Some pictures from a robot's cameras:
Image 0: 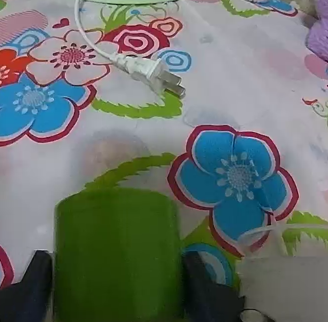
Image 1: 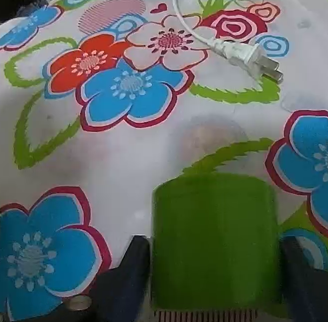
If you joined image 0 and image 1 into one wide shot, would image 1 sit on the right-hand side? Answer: No
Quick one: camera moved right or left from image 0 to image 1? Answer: Left
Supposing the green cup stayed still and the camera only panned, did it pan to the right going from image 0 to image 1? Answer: No
